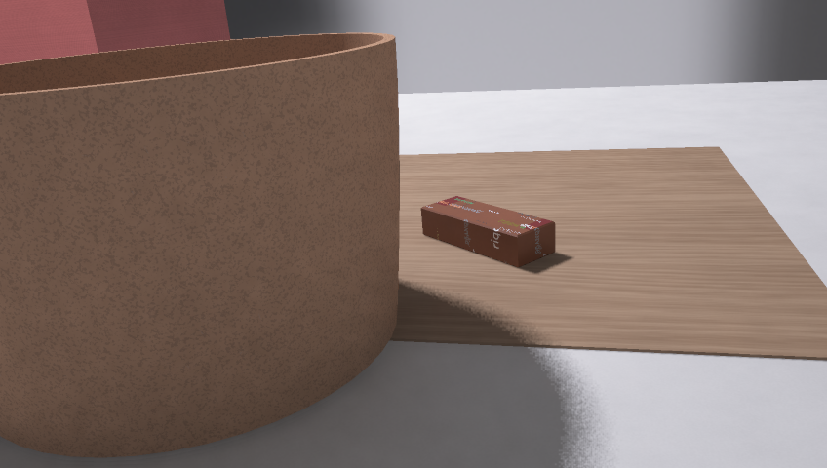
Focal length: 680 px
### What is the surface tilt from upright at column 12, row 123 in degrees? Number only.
2

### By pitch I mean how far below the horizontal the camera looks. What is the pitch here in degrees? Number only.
20

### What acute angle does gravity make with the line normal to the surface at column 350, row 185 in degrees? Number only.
86

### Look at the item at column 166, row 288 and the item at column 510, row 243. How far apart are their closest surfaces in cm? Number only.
5.6

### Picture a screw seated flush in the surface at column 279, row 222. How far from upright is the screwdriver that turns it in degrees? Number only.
86

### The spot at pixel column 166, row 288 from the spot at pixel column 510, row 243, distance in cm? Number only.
19.7

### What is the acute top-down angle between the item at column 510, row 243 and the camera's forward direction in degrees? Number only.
36

